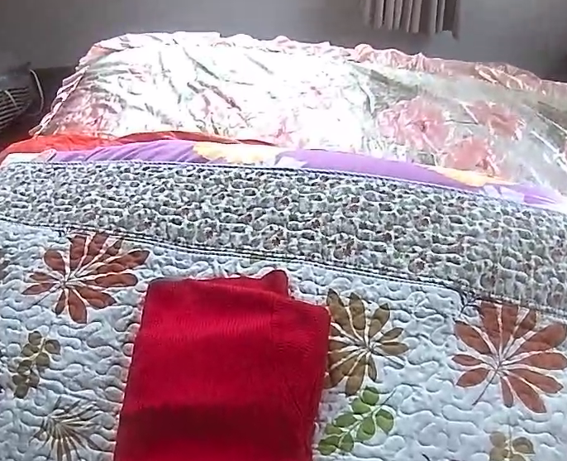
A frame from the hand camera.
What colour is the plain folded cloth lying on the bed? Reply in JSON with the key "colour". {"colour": "red"}
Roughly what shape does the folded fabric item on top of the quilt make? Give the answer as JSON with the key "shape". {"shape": "rectangle"}
At what distance from the camera does the floral quilt at (560, 459) appear? In metres, please. 0.485 metres
Estimate how far from the lens point (93, 29) is. In metres, please. 2.199 metres
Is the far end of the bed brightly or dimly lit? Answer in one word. Brightly
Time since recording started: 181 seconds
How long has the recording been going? 181 seconds
